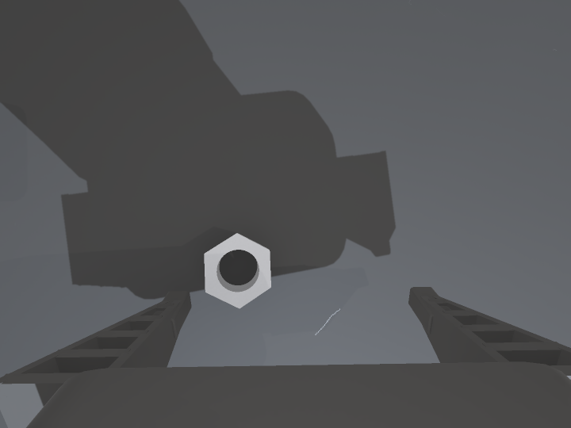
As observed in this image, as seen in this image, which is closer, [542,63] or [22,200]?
[22,200]

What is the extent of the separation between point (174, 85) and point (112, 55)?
0.093 feet

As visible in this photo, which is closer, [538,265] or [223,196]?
[223,196]

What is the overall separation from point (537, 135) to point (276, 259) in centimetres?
15.3

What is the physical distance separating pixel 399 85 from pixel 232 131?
0.280ft

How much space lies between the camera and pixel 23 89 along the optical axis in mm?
120

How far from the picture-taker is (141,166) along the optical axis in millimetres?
125

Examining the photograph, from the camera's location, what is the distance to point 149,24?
0.423 ft

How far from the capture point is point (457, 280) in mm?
145

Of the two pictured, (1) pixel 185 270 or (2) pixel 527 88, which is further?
(2) pixel 527 88

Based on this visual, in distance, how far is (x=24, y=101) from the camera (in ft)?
0.393

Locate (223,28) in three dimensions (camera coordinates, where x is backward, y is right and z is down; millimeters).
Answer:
(-134, -28, -84)

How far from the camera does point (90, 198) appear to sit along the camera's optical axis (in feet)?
0.399

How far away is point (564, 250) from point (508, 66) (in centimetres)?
10.2

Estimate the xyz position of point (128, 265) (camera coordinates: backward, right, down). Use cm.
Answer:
(-12.3, -6.5, 2.2)

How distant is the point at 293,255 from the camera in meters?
0.133

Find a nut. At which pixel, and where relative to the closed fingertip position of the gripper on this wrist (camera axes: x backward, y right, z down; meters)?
[228, 289], offset (0.002, -0.028, -0.004)

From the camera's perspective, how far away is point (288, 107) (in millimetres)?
136
